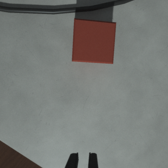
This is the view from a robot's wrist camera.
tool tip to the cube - 112mm
